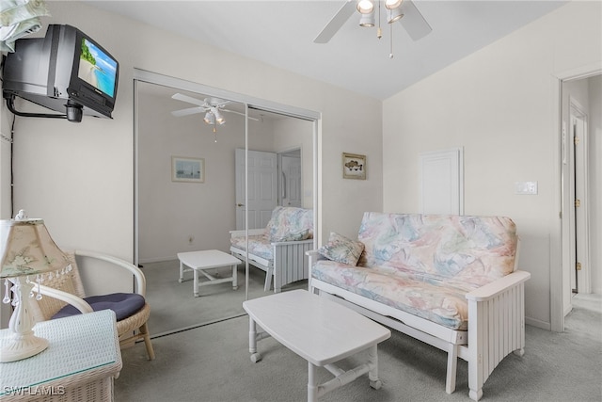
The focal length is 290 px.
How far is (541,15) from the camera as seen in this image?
2525 mm

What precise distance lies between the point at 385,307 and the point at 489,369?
2.27 ft

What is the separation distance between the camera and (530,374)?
187cm

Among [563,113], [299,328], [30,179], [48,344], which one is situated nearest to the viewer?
[48,344]

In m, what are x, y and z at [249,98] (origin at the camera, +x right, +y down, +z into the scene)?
(-0.53, -1.07, 2.98)

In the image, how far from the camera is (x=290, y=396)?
1656 millimetres

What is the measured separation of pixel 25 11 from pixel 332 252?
260 cm

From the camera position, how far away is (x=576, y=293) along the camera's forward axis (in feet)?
11.0

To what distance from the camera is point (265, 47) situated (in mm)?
2811

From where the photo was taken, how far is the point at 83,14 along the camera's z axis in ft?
6.98

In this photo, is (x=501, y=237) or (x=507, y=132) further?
(x=507, y=132)

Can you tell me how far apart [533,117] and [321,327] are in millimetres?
2690

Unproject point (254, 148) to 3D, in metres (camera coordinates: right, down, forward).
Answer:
(-0.51, -0.57, 3.11)

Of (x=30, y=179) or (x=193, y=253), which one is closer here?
(x=30, y=179)

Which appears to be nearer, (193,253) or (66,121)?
(66,121)

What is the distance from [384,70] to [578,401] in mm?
3208

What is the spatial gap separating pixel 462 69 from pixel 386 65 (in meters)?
0.82

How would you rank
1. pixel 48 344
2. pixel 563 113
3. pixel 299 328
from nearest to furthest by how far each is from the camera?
1. pixel 48 344
2. pixel 299 328
3. pixel 563 113

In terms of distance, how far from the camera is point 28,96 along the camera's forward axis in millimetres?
1819

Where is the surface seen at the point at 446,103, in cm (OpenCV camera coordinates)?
(168, -113, 331)

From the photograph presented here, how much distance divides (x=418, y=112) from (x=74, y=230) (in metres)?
3.75

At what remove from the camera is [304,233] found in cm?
346

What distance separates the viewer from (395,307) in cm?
206
